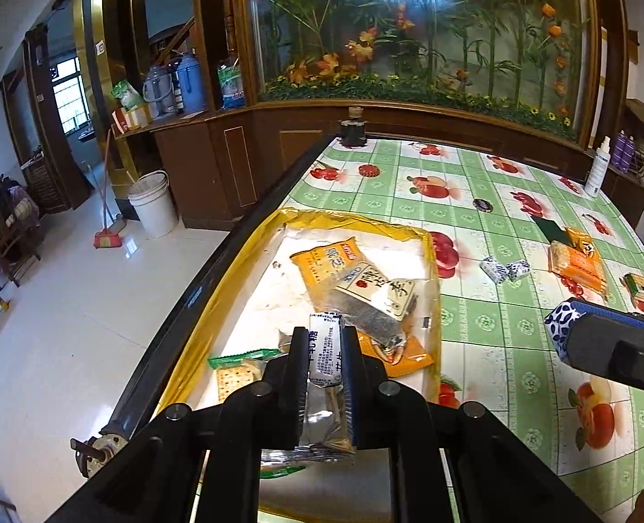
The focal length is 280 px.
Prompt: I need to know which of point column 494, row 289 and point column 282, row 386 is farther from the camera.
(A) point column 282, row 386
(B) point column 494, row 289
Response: B

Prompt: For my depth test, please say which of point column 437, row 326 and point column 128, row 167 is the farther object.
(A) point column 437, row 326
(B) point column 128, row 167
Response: B

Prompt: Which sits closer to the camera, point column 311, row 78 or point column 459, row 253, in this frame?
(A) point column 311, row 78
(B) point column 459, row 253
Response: B

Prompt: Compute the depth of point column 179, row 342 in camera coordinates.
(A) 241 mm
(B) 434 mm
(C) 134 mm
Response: A

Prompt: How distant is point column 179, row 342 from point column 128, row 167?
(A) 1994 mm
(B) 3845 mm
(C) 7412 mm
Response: A

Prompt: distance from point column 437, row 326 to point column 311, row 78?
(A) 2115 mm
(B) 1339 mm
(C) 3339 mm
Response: B

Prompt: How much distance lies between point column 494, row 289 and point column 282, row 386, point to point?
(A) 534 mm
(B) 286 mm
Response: B

